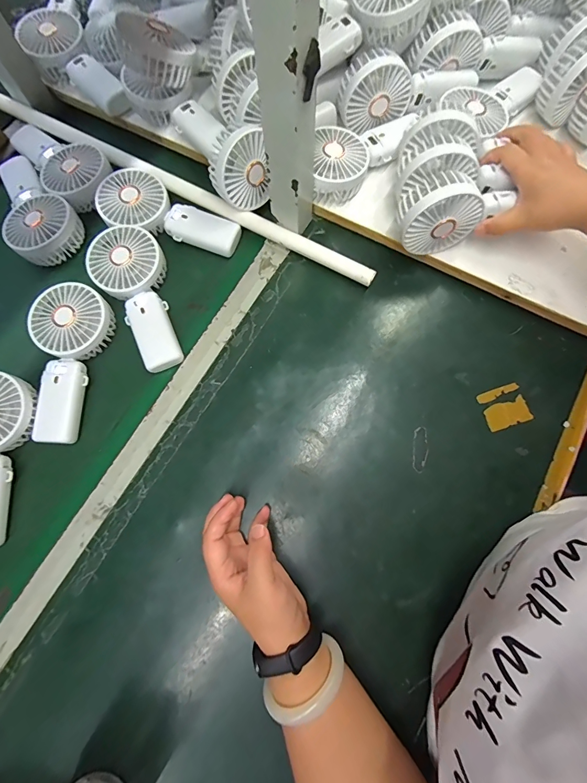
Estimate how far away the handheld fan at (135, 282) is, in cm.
45.4
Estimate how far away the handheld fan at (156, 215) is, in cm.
48.6
